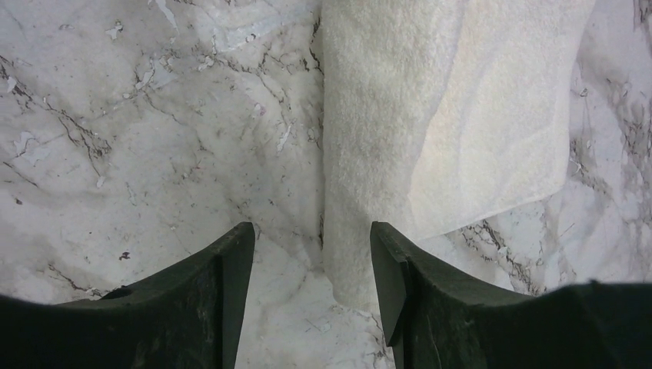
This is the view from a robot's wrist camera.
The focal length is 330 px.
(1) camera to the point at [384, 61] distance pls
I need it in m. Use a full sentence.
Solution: The depth of the point at [384, 61] is 0.150 meters.
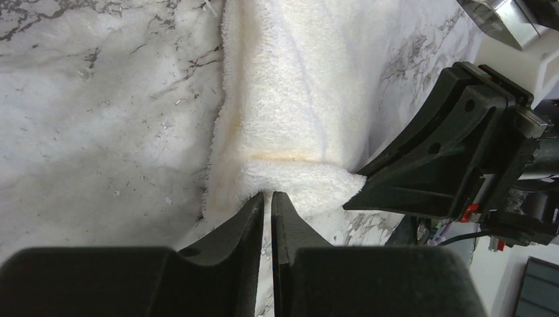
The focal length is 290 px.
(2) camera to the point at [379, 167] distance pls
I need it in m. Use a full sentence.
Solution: The depth of the point at [379, 167] is 0.217 meters.
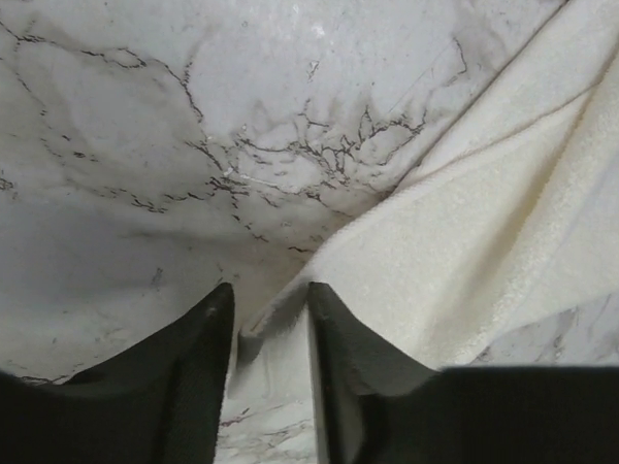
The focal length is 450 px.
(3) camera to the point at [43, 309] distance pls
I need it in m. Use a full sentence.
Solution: The depth of the point at [43, 309] is 0.134 meters.
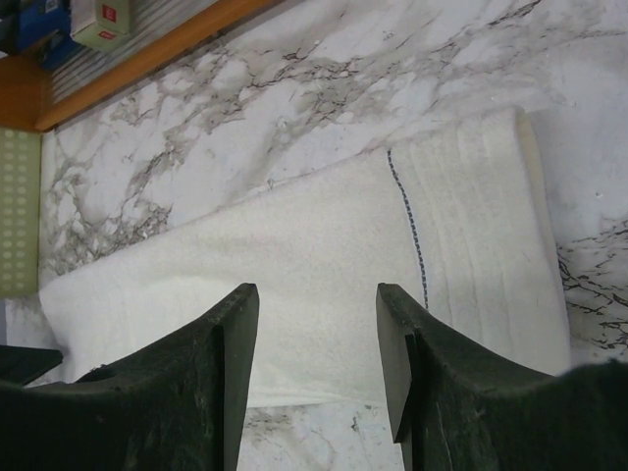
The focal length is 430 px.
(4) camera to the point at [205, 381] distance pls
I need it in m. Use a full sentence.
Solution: The depth of the point at [205, 381] is 0.087 meters.
